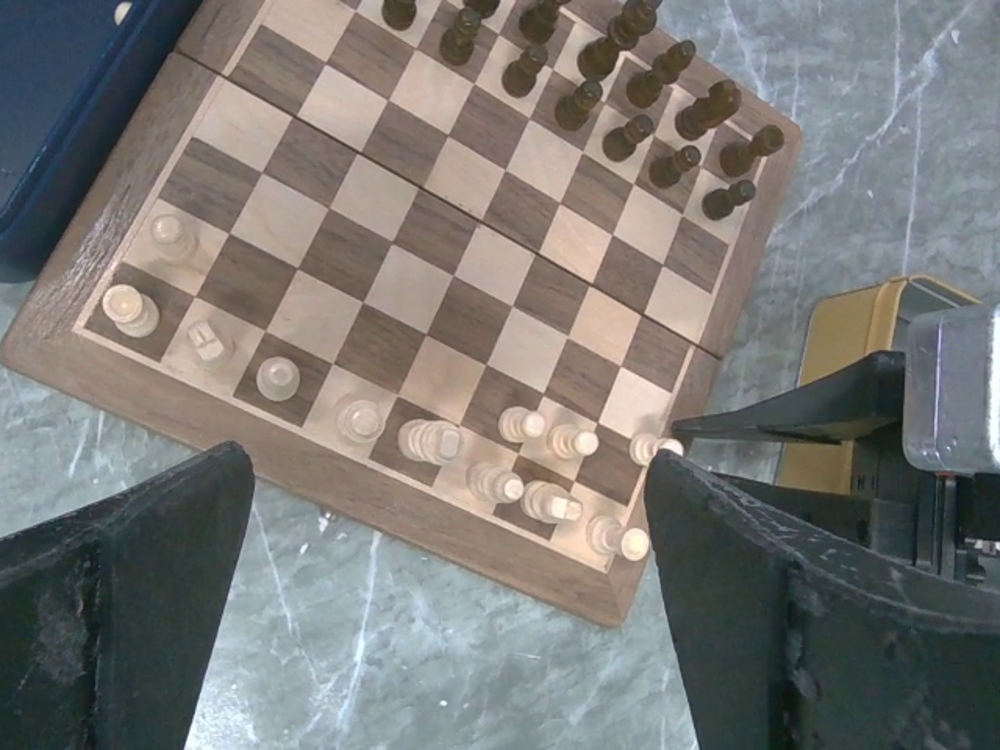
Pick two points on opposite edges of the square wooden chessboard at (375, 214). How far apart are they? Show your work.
Real span ~ 28.6 cm
Edges: (136, 113), (717, 359)
Apparent span = sqrt((717 - 136)**2 + (359 - 113)**2) = 631 px
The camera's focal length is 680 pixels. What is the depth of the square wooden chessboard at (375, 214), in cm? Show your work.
Distance = focal length * real span / apparent span = 680 * 28.6 / 631 = 30.8 cm
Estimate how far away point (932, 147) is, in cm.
43.2
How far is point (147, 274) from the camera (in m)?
0.267
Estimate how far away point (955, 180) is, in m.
0.436
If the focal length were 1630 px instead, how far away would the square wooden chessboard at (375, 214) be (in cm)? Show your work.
Distance = focal length * real span / apparent span = 1630 * 28.6 / 631 = 73.9 cm
